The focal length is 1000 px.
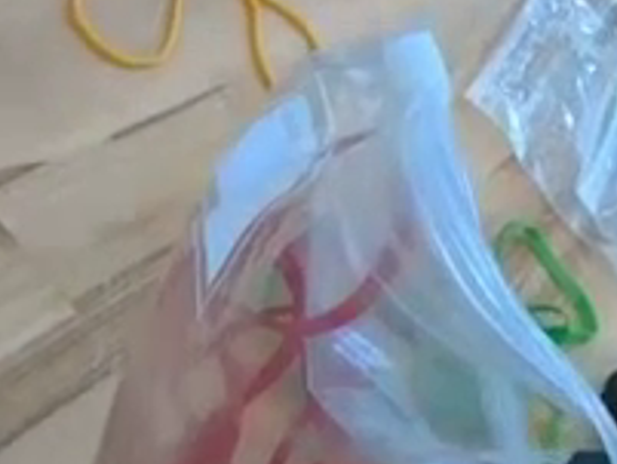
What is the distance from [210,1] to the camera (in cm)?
37.6

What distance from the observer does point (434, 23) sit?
45.3cm

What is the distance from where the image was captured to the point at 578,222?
1.491 feet

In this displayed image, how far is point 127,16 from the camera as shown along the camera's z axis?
0.35m

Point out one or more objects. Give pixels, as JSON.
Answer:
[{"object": "clear zip bag", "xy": [314, 364]}]

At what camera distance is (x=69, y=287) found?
293 millimetres

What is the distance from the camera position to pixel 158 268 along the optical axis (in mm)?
313

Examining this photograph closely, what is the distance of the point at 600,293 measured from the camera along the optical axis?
0.44 m

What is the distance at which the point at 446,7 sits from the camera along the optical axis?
1.529 feet
